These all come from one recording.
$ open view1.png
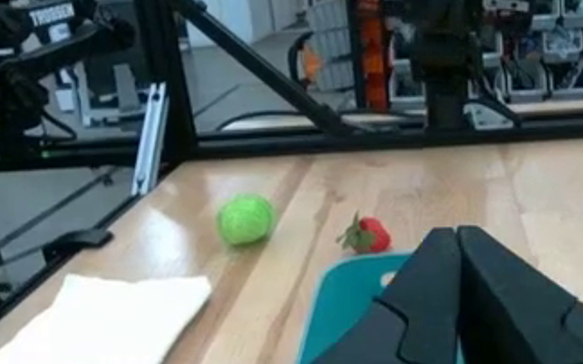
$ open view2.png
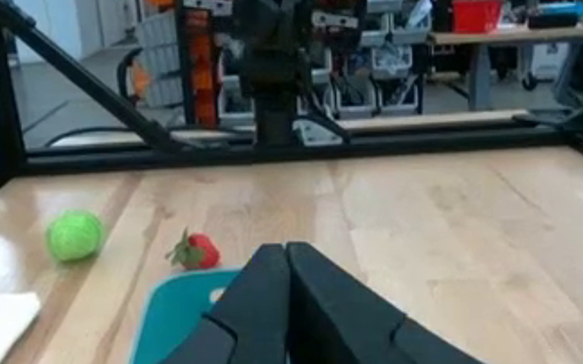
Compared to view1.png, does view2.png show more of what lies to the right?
Yes
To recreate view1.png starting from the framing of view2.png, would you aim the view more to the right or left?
Left
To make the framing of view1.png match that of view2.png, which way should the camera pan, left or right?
Right
